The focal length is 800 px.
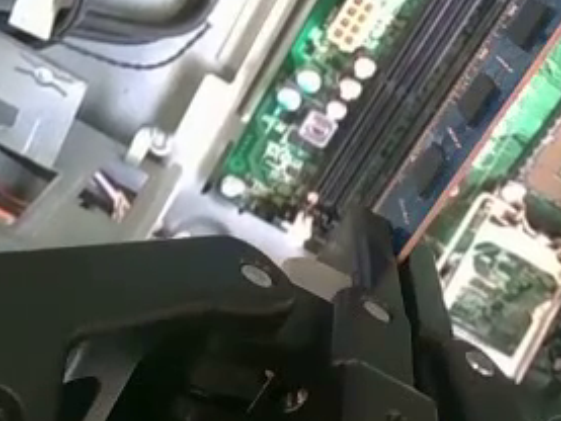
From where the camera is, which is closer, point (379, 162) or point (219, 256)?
point (219, 256)

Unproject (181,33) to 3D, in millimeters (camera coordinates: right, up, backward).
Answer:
(-35, 64, -301)

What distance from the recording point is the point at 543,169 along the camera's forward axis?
30.2 cm

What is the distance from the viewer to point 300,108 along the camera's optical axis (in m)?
0.300

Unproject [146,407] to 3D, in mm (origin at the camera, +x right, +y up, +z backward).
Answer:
(-17, -26, -103)

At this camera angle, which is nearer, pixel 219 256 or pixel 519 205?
pixel 219 256

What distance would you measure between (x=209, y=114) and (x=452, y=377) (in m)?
0.213

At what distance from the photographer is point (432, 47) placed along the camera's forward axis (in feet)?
0.931

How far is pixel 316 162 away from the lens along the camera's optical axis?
1.018ft

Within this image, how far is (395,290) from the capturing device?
0.433 feet

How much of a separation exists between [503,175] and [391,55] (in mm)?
65

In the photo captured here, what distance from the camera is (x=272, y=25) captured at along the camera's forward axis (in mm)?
301

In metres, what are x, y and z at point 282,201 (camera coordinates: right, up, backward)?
(0.001, 0.003, -0.317)

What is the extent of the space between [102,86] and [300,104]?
0.079 meters

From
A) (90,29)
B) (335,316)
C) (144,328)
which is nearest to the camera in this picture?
(144,328)

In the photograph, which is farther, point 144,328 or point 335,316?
point 335,316

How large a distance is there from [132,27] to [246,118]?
51 millimetres

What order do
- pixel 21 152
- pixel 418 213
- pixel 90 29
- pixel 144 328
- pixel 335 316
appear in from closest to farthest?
pixel 144 328, pixel 335 316, pixel 418 213, pixel 21 152, pixel 90 29

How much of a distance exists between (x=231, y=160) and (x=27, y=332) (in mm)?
235

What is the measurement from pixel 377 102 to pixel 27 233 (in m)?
0.130

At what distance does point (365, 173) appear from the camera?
0.996ft

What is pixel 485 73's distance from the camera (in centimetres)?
16.3

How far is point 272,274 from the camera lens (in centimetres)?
11.6
